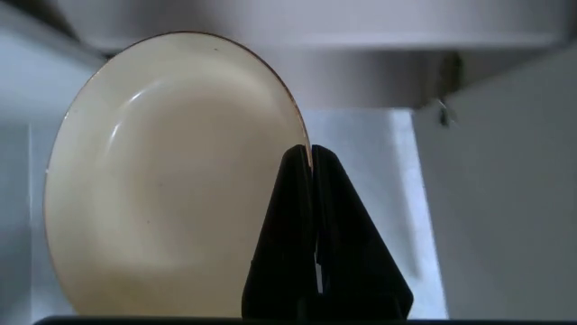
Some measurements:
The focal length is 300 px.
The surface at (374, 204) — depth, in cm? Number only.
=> 63.9
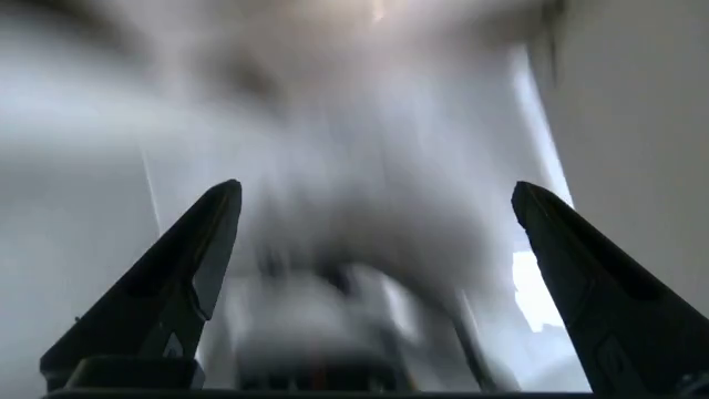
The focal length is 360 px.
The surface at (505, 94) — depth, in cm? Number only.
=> 64.7
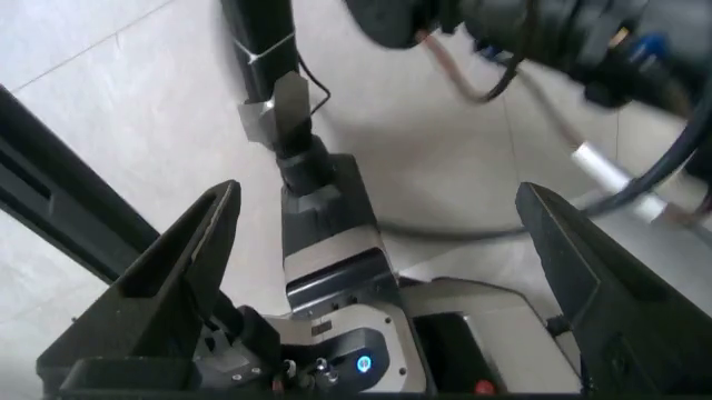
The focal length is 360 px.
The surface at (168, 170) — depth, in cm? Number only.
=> 76.1
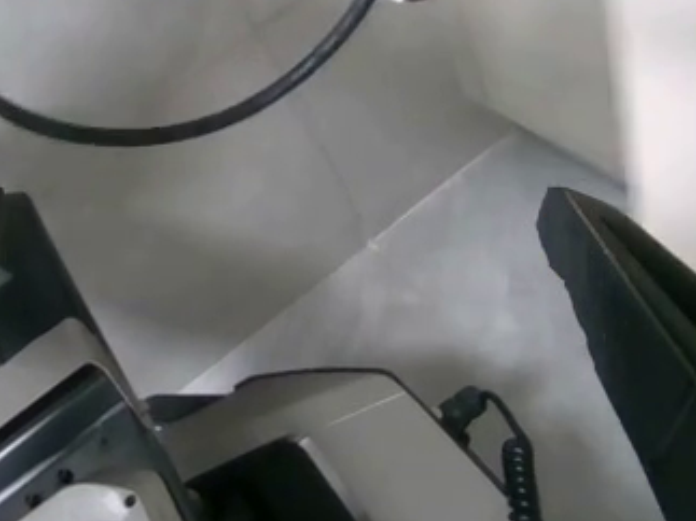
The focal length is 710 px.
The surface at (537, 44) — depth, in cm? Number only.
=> 82.4
